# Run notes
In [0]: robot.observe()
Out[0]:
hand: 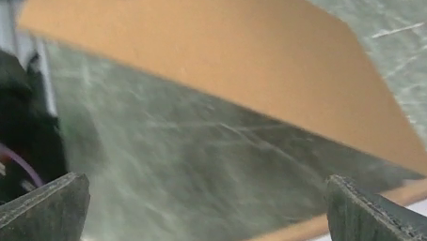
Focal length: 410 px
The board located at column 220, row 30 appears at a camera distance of 35.1 cm.
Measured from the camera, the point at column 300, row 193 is 51.6 cm away.
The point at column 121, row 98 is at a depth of 59.5 cm.
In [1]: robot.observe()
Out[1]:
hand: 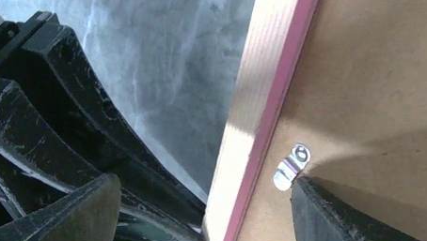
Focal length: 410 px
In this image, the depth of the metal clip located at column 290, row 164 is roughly 15.3 cm.
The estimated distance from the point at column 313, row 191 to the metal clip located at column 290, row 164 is 3.2 cm.
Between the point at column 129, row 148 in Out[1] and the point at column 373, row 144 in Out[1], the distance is 10.9 cm.
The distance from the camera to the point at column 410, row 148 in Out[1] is 11.8 cm.
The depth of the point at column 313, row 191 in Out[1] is 12.2 cm.
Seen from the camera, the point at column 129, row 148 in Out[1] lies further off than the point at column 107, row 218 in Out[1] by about 5.6 cm.
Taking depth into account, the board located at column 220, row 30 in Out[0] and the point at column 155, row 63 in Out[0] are 9.5 cm apart.
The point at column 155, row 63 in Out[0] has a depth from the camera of 27.7 cm.
